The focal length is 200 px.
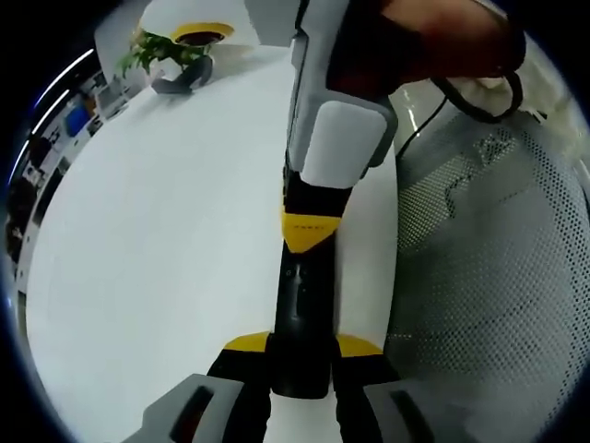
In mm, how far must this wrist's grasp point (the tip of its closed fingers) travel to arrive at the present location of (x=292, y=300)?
9

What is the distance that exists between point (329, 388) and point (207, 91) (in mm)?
533

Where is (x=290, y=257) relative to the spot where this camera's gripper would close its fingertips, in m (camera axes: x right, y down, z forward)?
(-0.007, -0.035, 0.015)

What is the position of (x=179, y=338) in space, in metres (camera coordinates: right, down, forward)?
(-0.102, 0.084, 0.119)

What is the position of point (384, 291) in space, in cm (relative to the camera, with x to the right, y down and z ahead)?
(6.3, 4.4, 13.9)

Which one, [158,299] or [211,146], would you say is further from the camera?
[211,146]

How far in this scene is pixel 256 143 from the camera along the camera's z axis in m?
0.211

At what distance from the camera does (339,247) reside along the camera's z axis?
15.5cm

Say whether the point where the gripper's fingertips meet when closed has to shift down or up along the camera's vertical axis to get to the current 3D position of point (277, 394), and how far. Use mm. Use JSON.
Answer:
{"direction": "down", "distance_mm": 55}

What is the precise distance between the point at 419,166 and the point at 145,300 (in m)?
0.300

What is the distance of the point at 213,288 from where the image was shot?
0.139 meters

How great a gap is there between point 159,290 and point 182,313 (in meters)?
0.035

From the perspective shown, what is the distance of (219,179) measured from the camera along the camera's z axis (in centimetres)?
18.7

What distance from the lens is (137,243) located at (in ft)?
0.506

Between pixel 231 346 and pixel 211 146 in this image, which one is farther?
pixel 211 146

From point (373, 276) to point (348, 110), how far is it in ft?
0.421

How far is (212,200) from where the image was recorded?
0.574ft

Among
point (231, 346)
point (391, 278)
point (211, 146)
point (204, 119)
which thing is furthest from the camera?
point (204, 119)

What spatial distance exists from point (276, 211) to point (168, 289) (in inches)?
4.76

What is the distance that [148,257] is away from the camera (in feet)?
0.486

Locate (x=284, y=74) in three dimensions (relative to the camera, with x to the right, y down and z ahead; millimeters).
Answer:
(-45, -371, 335)

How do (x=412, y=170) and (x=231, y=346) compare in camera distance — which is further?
(x=412, y=170)

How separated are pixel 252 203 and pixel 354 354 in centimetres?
14.6

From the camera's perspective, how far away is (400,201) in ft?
0.587

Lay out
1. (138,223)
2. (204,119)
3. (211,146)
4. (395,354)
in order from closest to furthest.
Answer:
(395,354), (138,223), (211,146), (204,119)

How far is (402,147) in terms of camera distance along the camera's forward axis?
0.654 ft

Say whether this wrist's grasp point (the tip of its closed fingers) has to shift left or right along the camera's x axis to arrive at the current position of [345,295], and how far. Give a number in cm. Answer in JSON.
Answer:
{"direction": "right", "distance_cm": 3.3}
